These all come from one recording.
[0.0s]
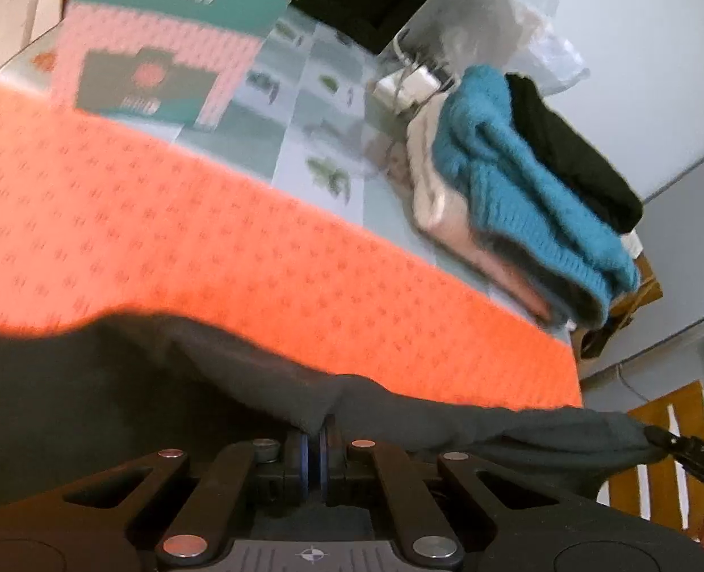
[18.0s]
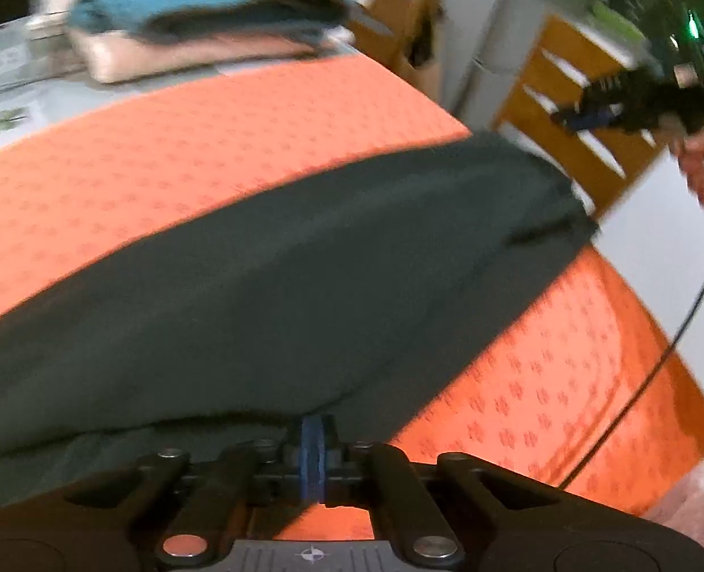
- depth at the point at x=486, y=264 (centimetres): 30.5
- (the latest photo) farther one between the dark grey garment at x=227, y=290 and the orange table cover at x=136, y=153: orange table cover
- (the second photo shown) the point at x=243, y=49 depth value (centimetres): 41.6
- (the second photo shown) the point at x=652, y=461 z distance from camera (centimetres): 24.7
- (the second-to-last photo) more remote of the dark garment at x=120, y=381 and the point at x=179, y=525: dark garment at x=120, y=381
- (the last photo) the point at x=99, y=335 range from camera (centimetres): 19.7
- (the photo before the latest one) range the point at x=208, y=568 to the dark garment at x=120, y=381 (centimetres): 18.8
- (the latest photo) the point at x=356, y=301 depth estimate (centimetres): 25.7
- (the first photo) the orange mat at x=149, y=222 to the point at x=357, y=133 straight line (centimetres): 31.8
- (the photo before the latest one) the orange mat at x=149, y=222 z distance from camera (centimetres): 27.8
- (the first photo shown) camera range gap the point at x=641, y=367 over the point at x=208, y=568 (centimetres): 102.2
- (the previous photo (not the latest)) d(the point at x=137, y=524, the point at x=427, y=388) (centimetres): 32.2
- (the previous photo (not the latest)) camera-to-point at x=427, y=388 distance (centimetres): 36.1
